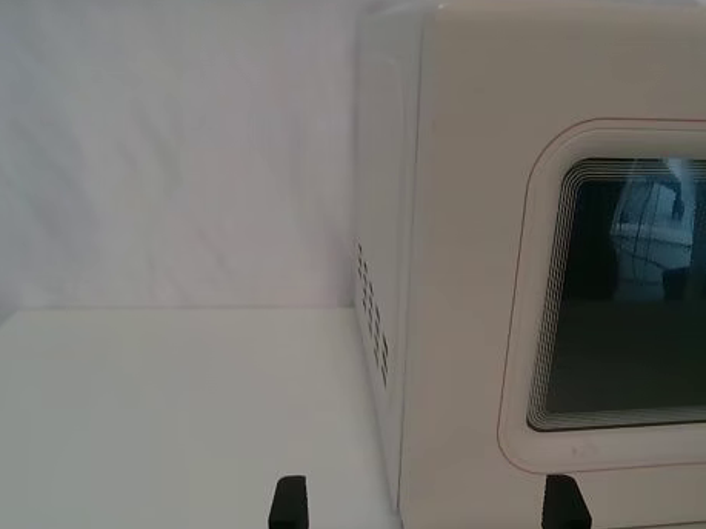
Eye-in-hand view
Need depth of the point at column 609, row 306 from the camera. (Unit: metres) Close to 0.253 metres.
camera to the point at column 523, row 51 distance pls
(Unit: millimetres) Around 205 millimetres.
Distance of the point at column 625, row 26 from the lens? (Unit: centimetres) I'd estimate 20.3 centimetres.
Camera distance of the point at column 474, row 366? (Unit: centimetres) The depth is 25.3 centimetres.
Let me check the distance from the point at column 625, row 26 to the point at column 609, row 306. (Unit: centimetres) Close to 11.2 centimetres.
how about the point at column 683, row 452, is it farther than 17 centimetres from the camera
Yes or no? yes
